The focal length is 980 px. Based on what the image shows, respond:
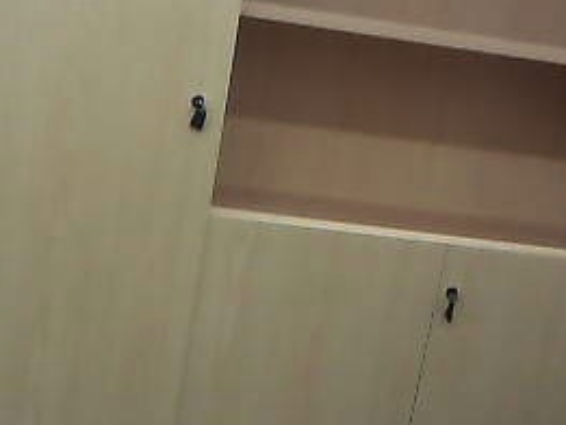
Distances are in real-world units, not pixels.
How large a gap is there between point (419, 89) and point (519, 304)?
0.616 meters

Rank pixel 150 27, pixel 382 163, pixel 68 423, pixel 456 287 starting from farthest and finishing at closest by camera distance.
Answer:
1. pixel 382 163
2. pixel 456 287
3. pixel 68 423
4. pixel 150 27

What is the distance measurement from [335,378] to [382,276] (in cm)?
24.0

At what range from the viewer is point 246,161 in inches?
94.59

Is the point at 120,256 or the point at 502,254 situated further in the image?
the point at 502,254

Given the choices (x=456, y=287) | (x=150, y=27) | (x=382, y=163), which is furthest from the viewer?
(x=382, y=163)

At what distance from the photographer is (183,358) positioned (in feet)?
6.569

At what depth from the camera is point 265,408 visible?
2.068 metres

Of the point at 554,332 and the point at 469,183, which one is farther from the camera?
the point at 469,183

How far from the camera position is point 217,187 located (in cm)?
234.4

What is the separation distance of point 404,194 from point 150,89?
2.834 ft

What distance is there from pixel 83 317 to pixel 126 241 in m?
0.178

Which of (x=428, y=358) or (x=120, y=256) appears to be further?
(x=428, y=358)

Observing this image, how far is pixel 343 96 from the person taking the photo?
2.428 m

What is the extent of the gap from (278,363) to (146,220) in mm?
418

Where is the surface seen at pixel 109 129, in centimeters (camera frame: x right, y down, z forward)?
(-33.2, -16.1, 187.6)

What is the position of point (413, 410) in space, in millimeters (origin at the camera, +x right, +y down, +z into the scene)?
(281, 431, 2145)

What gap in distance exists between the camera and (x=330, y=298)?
2048 millimetres

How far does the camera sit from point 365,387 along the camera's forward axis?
2107 millimetres

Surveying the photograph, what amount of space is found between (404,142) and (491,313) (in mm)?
543

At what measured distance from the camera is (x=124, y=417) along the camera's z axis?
2.001 meters

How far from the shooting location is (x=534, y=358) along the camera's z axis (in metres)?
2.181

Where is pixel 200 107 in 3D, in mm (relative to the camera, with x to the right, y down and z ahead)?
(-160, -203, 1909)
